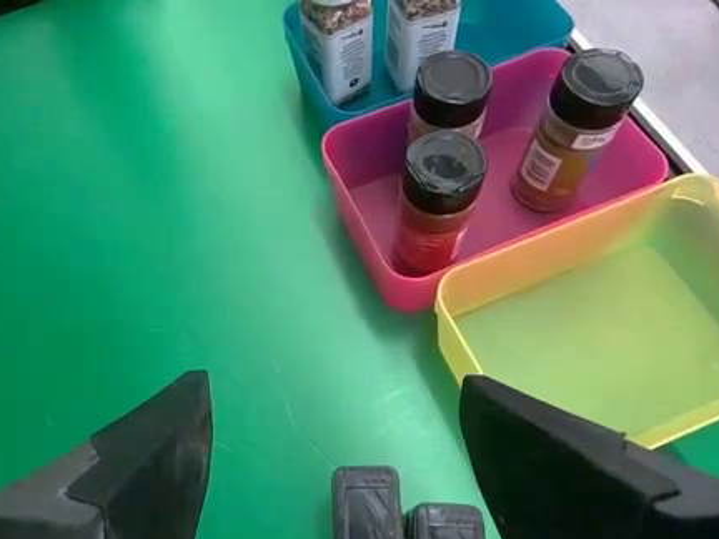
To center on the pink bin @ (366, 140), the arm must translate right.
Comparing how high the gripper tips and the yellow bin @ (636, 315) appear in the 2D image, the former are lower.
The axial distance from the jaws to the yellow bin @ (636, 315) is 23 cm.
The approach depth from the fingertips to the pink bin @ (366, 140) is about 30 cm.
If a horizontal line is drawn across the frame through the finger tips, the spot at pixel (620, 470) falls below it.
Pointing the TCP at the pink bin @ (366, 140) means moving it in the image up.
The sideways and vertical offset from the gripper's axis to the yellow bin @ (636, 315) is 22 cm right and 8 cm down.
